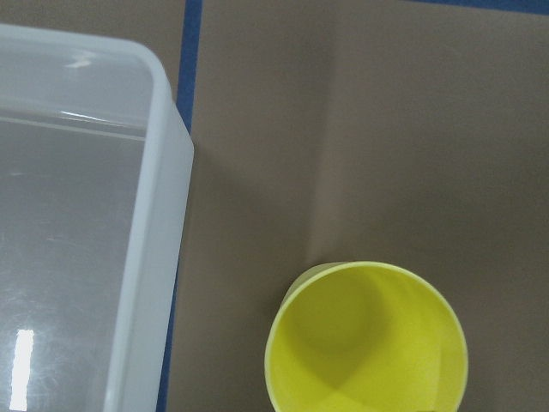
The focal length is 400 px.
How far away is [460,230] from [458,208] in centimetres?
1.3

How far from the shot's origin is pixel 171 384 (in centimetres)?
23.0

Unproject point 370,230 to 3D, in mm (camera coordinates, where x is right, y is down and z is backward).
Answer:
(56, 13, -236)

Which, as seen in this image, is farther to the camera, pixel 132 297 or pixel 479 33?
pixel 479 33

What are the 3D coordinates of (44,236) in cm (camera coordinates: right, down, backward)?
(-13.4, 1.6, -23.1)

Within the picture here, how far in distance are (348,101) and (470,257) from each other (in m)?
0.117

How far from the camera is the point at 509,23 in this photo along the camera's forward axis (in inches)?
9.44

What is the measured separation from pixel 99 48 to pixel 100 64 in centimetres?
1.4

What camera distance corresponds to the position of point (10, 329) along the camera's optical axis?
0.229 m

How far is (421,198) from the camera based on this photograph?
0.236 metres

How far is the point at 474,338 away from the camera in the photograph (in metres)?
0.235

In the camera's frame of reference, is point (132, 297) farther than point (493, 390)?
No

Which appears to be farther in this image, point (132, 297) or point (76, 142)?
point (76, 142)

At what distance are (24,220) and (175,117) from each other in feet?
0.441

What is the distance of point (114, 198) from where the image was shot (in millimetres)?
232

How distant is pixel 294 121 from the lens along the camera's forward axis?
23.6cm

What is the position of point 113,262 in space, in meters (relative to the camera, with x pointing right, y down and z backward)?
(-0.093, 0.031, -0.231)

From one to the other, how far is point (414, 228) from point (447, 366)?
0.089 m

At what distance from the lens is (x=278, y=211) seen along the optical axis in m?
0.235

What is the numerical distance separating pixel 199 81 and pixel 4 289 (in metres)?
0.165

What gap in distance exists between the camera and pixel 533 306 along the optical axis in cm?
23.6
